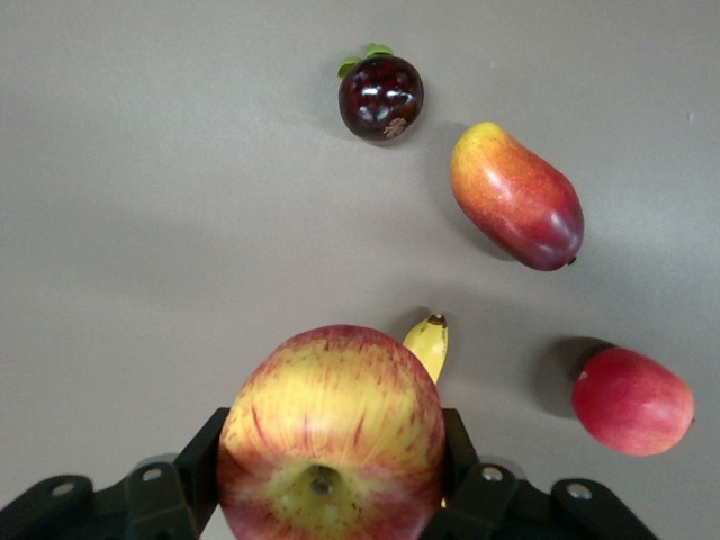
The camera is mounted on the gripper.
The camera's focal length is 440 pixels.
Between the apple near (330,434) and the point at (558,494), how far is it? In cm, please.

5.7

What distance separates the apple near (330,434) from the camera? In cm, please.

11.2

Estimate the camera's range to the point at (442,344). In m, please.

0.347

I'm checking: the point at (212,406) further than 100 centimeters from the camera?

No

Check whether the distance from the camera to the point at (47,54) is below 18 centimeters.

No

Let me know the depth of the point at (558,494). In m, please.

0.102

